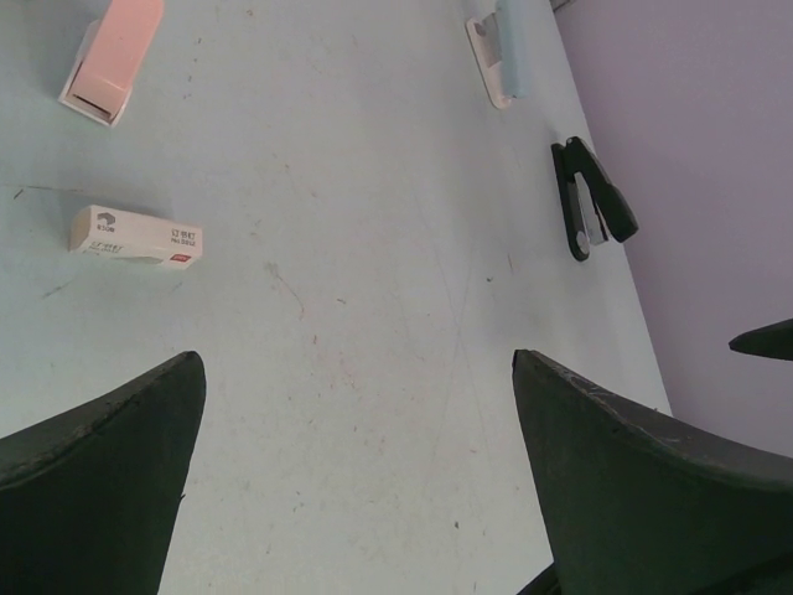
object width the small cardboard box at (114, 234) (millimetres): 22
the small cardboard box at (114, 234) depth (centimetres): 23.9
